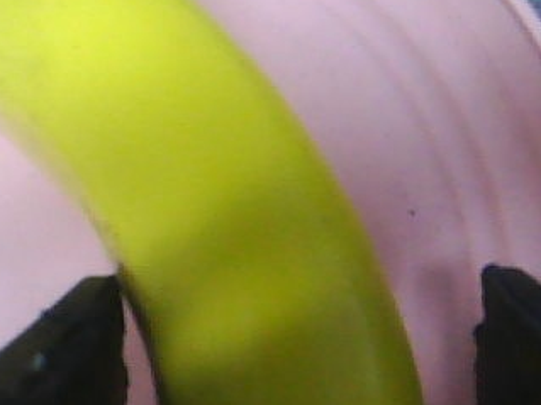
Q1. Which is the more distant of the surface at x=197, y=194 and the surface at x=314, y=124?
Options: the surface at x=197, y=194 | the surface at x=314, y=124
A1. the surface at x=314, y=124

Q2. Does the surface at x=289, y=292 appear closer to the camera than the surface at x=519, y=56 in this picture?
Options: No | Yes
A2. Yes

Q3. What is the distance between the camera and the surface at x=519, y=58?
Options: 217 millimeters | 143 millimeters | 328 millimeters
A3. 143 millimeters

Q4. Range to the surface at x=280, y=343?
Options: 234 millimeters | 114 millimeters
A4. 114 millimeters

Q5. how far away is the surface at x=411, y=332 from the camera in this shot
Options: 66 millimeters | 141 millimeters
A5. 141 millimeters

